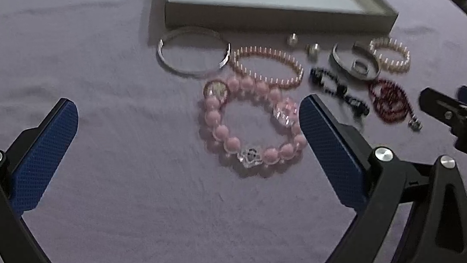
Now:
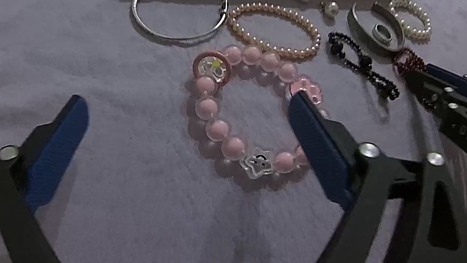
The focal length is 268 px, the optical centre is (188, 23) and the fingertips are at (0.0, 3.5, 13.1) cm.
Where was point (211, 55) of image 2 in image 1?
[217, 82]
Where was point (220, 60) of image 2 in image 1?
[223, 85]
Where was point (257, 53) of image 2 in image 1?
[251, 82]
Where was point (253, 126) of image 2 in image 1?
[247, 131]
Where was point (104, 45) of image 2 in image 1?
[137, 76]
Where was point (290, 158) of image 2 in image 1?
[275, 153]
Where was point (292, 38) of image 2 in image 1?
[281, 72]
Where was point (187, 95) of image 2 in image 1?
[199, 110]
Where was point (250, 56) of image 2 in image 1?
[246, 84]
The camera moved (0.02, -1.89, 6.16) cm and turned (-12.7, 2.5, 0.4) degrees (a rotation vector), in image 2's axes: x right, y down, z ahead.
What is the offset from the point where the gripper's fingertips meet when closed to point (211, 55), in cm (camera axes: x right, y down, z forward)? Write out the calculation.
Match in image 1: (217, 82)
Lens distortion: small
Without the rotation = (217, 82) rotated by (12.7, -2.5, -0.4) degrees = (205, 21)
Parallax in y = 21 - 55 = -34 px
Pixels from centre = 21 - 23 = -2 px
Depth = (focal length * move down - pixels from centre * move ahead) / parallax = (268 * (-1.89) - (-2) * 6.16) / (-34) = (-506.52 - (-12.32)) / (-34) = -494.2 / (-34) = 14.5 cm
Right of the camera = (x - centre x) * depth / focal length = (211 - 188) * 14.5 / 268 = 1.2 cm
Down from the camera = (y - centre y) * depth / focal length = (55 - 23) * 14.5 / 268 = 1.7 cm
Offset = (right, down, depth) - fingertips = (1.2, 1.7, 14.5) - (0.0, 3.5, 13.1) = (1.2, -1.8, 1.4) cm
Between the fingers? no
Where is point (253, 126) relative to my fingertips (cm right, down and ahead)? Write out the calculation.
Match in image 1: (247, 131)
Lens distortion: large, but it has little effect on this depth
Without the rotation = (247, 131) rotated by (12.7, -2.5, -0.4) degrees = (232, 66)
Parallax in y = 66 - 126 = -60 px
Pixels from centre = 66 - 23 = 43 px
Depth = (focal length * move down - pixels from centre * move ahead) / parallax = (268 * (-1.89) - 43 * 6.16) / (-60) = (-506.52 - 264.88) / (-60) = -771.4 / (-60) = 12.9 cm
Right of the camera ≈ 3.3 cm
Down from the camera ≈ 5.4 cm
Offset = (right, down, depth) - fingertips = (3.3, 5.4, 12.9) - (0.0, 3.5, 13.1) = (3.3, 1.9, -0.2) cm
Between the fingers? maybe
